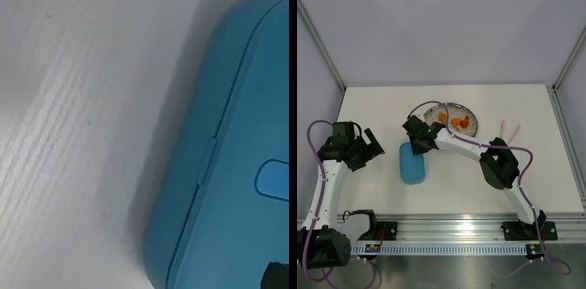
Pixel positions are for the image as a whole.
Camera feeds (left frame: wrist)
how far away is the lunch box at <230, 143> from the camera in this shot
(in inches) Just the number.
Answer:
10.6
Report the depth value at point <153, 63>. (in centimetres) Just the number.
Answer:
29.5
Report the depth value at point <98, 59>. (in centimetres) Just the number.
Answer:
28.3
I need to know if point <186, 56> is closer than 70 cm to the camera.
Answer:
Yep.
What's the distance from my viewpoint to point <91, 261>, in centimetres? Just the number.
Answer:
31.0
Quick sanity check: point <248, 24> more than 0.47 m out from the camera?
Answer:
Nope.
